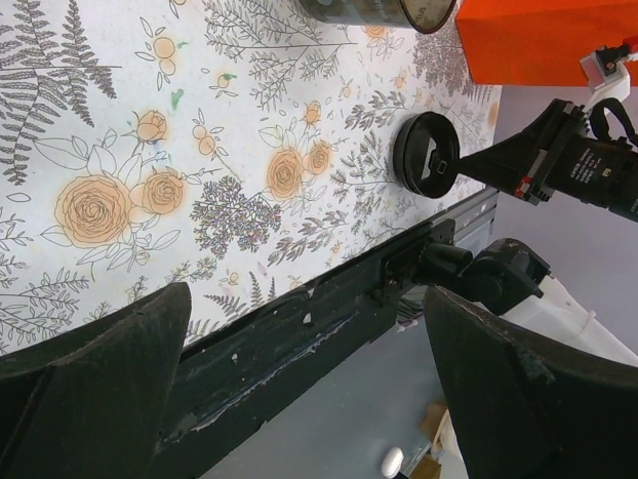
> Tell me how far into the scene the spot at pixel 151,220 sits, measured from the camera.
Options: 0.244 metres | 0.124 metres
0.244 metres
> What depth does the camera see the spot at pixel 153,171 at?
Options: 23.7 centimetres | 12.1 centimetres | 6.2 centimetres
23.7 centimetres
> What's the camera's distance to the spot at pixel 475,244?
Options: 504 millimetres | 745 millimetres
745 millimetres
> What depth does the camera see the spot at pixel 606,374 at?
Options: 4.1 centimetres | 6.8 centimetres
6.8 centimetres
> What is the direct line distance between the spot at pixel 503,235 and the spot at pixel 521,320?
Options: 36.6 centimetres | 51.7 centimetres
36.6 centimetres
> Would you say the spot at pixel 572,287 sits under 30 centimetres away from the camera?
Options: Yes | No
No
